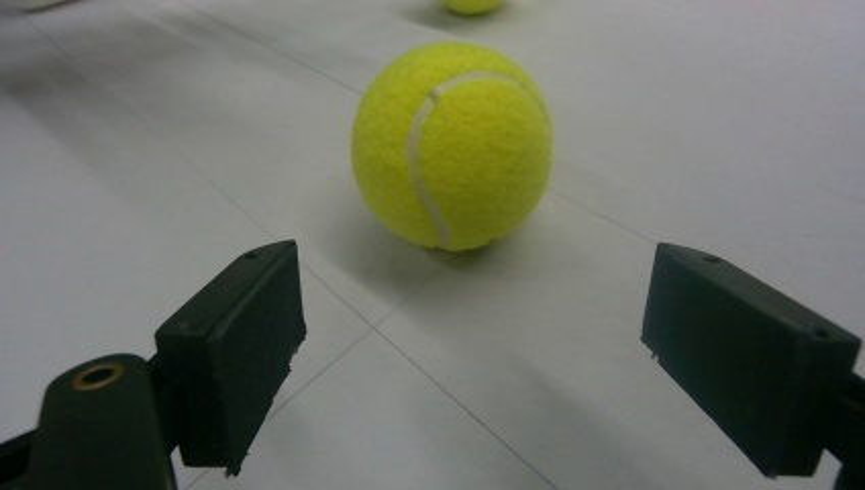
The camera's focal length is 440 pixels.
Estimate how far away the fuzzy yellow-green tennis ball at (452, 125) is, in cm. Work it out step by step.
Physical span ≈ 6.1 cm
Edge pixels: (452, 43), (452, 250)
Apparent span = 250 - 43 = 207 px
Depth = focal length · physical span / apparent span = 440 · 6.1 / 207 = 13.0 cm
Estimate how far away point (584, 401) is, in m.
0.13
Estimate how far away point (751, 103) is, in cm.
21.7
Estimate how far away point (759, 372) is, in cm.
6.9
